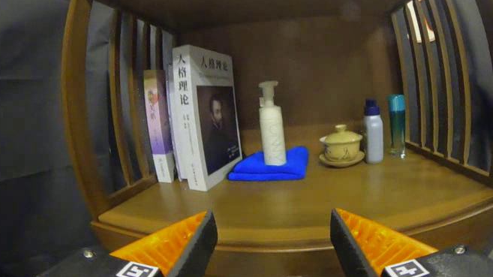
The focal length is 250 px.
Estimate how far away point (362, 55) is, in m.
0.537
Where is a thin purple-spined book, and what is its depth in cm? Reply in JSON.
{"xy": [157, 126], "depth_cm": 40.9}
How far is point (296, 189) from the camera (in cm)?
35.7
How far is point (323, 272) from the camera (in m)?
0.199
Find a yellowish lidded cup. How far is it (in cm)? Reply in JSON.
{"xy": [341, 145], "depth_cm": 42.2}
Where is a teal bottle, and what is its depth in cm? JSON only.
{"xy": [398, 124], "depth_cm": 44.4}
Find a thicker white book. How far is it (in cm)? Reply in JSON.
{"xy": [205, 126], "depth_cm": 39.5}
